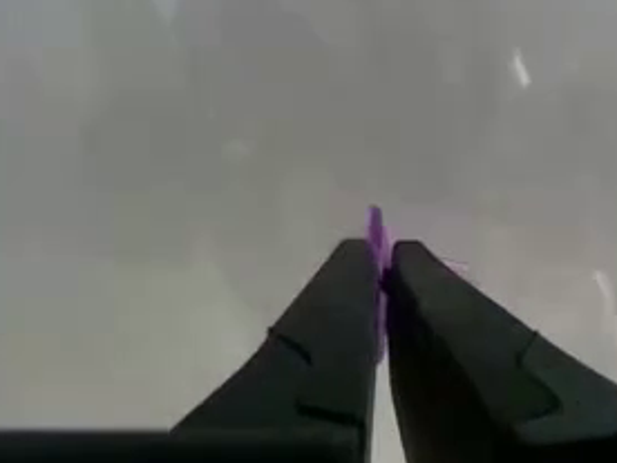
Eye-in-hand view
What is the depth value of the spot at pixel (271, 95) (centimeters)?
13 centimeters

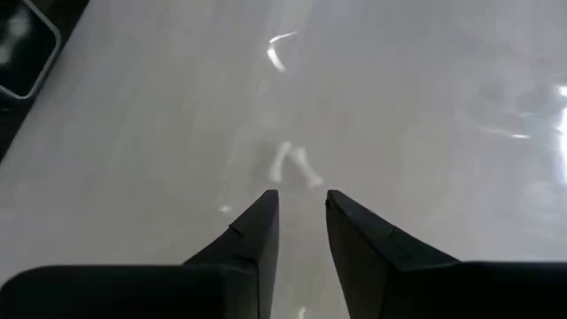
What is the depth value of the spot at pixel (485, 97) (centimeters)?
20 centimeters

